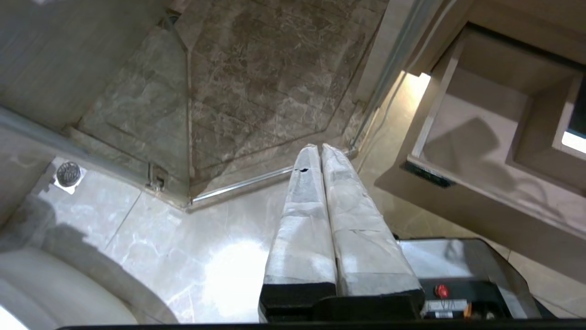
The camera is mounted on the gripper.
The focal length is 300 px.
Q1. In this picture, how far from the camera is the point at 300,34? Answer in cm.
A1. 114

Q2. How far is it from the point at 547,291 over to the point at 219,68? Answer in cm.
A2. 131

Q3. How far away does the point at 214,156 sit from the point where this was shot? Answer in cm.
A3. 101

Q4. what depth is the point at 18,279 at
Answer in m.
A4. 0.76

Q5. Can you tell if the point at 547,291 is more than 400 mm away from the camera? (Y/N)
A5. Y

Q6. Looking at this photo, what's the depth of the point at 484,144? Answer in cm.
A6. 77

